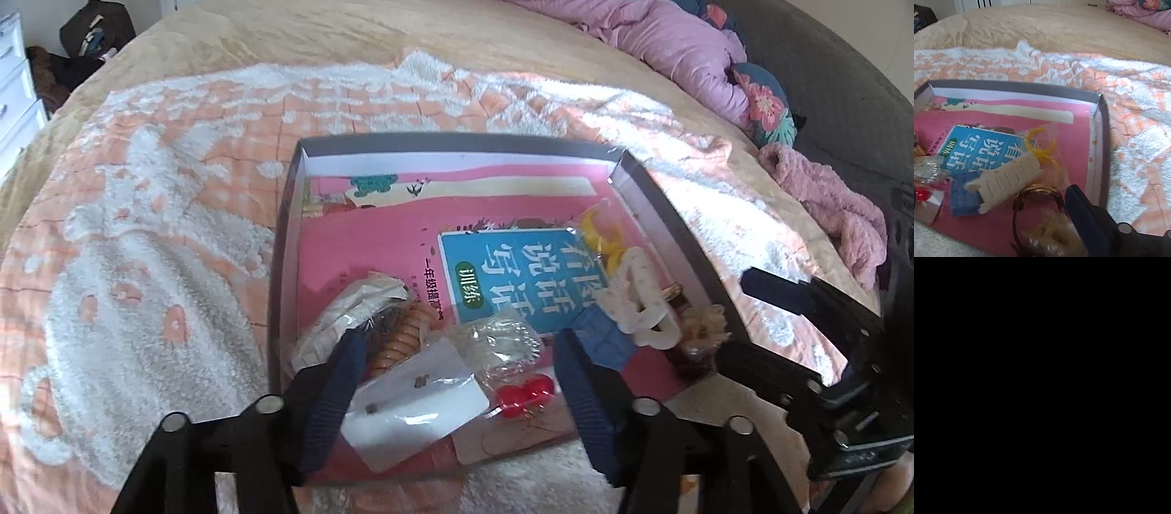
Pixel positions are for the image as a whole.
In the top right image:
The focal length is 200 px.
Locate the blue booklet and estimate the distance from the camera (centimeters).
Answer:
[972,150], 23.3 centimeters

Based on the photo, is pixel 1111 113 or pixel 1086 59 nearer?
pixel 1111 113

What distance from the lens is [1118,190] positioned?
0.193 m

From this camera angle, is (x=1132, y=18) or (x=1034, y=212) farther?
(x=1132, y=18)

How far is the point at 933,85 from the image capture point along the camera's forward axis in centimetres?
31.7

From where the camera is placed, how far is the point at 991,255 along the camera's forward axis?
0.144 meters

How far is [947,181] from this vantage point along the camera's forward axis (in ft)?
0.654

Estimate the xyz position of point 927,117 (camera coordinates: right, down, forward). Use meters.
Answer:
(-0.186, -0.020, 0.284)

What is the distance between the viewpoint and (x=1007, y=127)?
26.8 centimetres

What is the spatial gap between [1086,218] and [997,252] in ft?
0.350

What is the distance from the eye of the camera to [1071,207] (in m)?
0.103

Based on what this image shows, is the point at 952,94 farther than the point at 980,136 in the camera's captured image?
Yes

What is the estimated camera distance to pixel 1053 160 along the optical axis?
21.2 cm

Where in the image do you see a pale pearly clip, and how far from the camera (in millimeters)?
(1053, 234), 136 millimeters

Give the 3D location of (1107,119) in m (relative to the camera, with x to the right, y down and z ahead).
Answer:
(0.081, -0.011, 0.234)

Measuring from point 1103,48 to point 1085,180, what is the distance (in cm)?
46.7

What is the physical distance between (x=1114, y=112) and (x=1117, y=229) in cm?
22.9

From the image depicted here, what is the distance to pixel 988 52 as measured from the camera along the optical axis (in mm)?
497

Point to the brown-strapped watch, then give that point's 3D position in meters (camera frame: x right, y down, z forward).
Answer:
(1036,201), at (-0.003, 0.066, 0.172)

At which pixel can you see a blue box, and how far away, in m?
(965, 198), 0.162 m

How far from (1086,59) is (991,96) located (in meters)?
0.266
